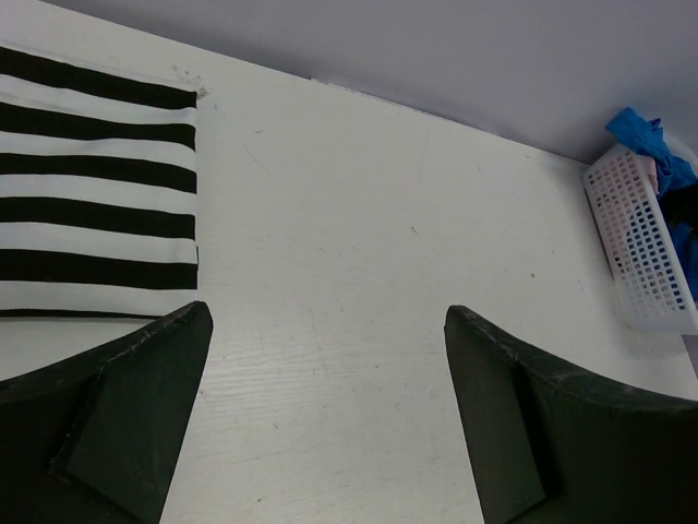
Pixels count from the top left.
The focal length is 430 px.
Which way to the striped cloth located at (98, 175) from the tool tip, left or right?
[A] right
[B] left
B
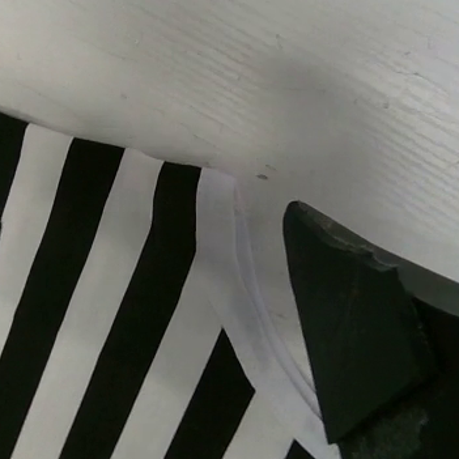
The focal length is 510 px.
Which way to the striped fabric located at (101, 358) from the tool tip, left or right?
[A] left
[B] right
A
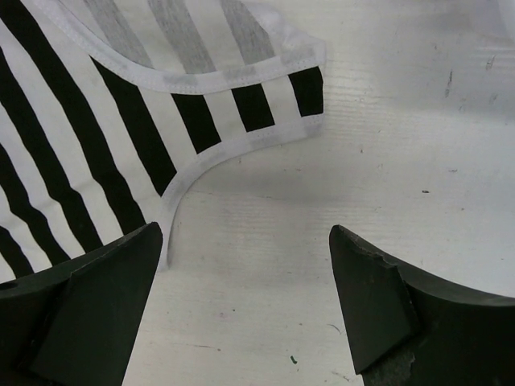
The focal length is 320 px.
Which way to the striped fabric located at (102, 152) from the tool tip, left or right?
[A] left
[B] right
A
